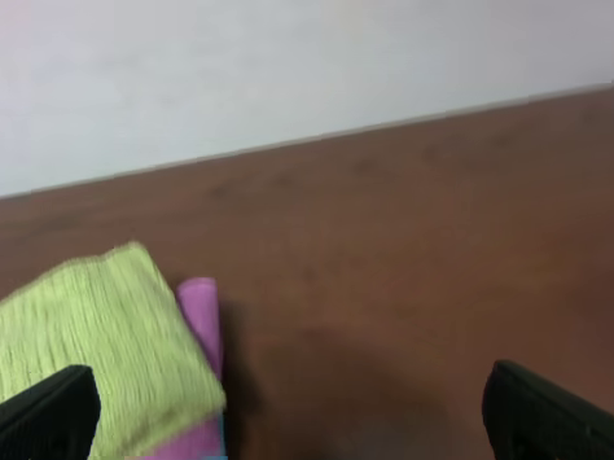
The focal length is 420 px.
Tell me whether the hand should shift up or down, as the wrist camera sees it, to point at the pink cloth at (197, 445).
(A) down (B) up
A
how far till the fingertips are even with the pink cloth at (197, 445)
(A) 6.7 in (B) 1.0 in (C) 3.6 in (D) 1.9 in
C
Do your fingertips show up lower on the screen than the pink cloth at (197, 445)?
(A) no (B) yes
A
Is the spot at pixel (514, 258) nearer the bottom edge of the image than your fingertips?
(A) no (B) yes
A
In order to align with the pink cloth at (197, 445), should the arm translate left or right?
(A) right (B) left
B
